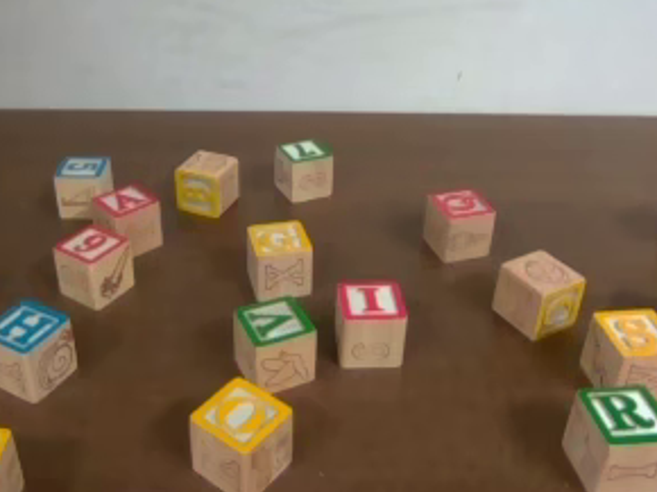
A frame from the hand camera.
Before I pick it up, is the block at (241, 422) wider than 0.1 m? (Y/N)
N
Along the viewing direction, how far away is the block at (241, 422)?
About 0.288 m from the camera.
